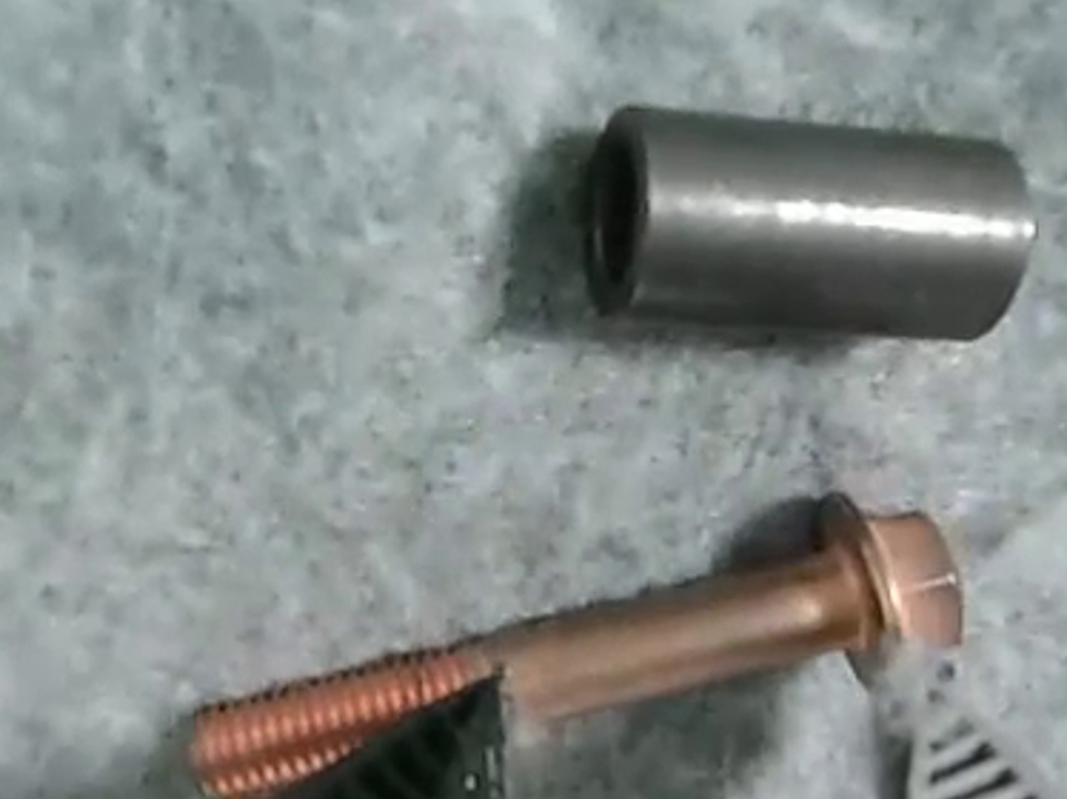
the black sleeve near x=808, y=224 end-to-end length = 1.4in
object width the black sleeve near x=808, y=224 = 0.6in
real distance the black sleeve near x=808, y=224 to the copper bolt near x=617, y=640 = 1.7in
